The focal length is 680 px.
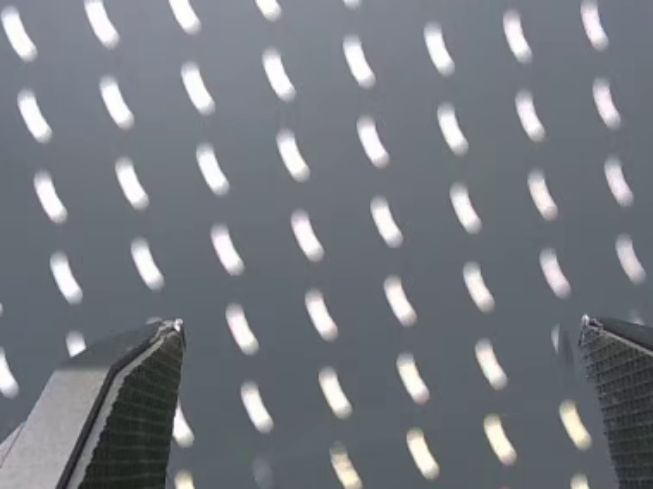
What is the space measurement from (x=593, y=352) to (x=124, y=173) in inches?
4.35

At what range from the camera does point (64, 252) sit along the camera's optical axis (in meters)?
0.16

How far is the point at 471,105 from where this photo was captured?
0.536 feet

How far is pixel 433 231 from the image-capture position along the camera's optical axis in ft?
0.53

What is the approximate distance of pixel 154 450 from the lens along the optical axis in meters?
0.09

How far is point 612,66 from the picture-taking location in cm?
16.5

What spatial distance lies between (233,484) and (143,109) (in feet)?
0.30

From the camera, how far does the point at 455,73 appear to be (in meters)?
0.16

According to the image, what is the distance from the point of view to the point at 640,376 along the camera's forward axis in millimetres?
86

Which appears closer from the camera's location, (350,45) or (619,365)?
(619,365)

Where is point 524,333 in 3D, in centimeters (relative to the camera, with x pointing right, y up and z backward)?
(4.7, -2.1, -16.1)

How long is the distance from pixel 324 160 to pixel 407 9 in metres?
0.04

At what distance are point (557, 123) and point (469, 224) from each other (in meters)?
0.03

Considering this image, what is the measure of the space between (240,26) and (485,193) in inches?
2.76

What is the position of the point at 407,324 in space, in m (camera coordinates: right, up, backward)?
(0.019, -0.019, -0.160)

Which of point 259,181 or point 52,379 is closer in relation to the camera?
point 52,379

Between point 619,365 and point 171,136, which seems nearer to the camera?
point 619,365

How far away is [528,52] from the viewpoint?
6.47 inches

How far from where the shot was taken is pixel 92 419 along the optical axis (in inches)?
2.77

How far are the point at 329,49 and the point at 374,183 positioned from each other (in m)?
0.03

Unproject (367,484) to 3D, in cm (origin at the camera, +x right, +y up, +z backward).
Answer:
(1.0, -5.6, -15.6)
